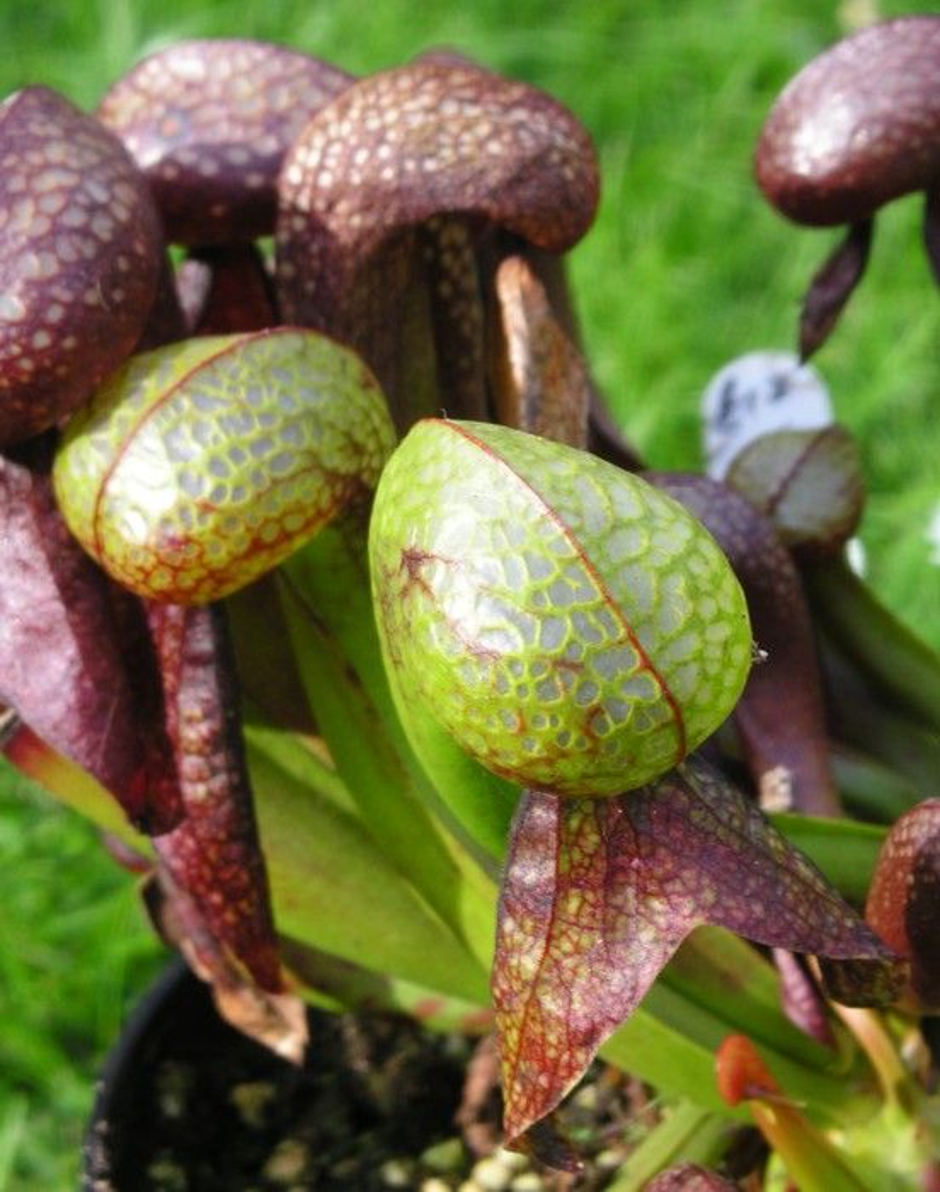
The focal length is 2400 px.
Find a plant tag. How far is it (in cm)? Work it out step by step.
Pixel: (760, 404)
Opposite edges: (704, 433), (818, 373)
Apparent size = √((818 - 704)² + (433 - 373)²) = 129 px
Actual size ≈ 1.9 cm
Depth = focal length × actual size / apparent size = 2400 × 1.9 / 129 = 35.3 cm
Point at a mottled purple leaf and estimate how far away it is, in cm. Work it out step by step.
Pixel: (636, 916)
Opposite edges: (496, 1002), (775, 831)
Apparent size = √((775 - 496)² + (1002 - 831)²) = 327 px
Actual size ≈ 3.3 cm
Depth = focal length × actual size / apparent size = 2400 × 3.3 / 327 = 24.2 cm
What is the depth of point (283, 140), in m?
0.287
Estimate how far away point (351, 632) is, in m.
0.283
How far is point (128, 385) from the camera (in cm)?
25.4
